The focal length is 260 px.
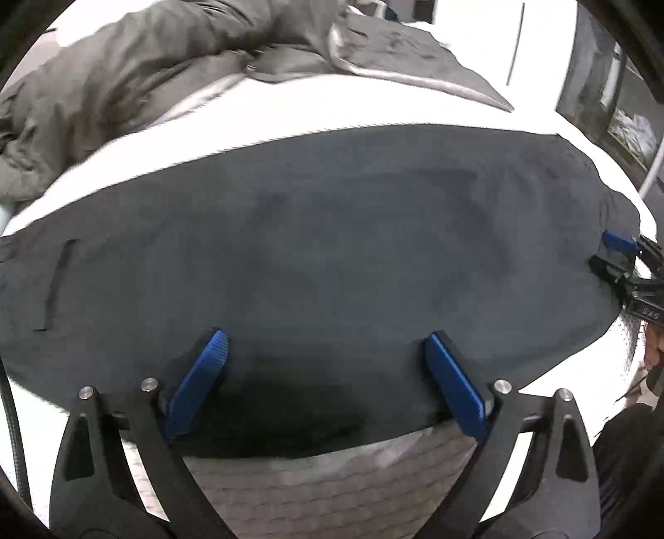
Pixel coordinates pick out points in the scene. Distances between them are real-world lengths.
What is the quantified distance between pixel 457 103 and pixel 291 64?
0.368 m

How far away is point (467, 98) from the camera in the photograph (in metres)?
0.430

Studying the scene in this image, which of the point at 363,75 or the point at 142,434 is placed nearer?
the point at 142,434

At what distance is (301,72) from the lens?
0.455m

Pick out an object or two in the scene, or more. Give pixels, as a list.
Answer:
- white bed (291, 120)
- grey duvet (137, 71)

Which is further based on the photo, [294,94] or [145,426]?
[294,94]

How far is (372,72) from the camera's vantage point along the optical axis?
46.4 centimetres

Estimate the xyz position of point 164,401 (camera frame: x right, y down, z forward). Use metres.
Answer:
(-0.053, 0.045, 0.062)

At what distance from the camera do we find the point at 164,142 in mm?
314

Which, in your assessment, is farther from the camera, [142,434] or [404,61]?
[404,61]

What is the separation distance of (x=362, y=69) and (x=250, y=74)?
0.265 metres

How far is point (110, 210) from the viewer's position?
179 millimetres

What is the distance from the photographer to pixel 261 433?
9.7 cm

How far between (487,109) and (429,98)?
5.73 inches

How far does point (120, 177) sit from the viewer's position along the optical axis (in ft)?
0.835

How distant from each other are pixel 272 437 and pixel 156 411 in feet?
0.192

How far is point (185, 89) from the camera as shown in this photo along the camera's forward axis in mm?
382

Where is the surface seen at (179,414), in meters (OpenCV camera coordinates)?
(-0.049, 0.050, 0.064)
